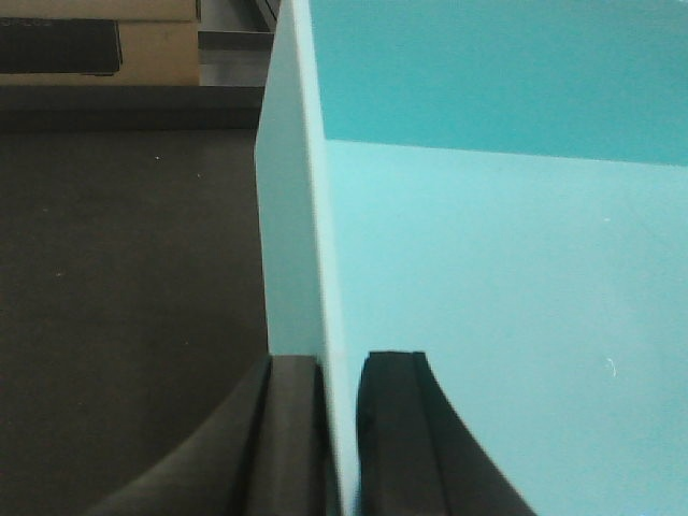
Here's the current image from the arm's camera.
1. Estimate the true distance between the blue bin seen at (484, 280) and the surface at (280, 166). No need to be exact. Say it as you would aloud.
Eleven centimetres
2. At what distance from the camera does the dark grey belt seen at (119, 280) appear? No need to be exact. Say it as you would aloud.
Sixty-three centimetres
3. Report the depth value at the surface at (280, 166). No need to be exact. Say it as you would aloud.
Eighteen centimetres
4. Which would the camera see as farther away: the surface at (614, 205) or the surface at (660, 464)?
The surface at (614, 205)
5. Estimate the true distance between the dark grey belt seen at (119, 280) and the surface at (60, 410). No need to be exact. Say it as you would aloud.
Seventeen centimetres
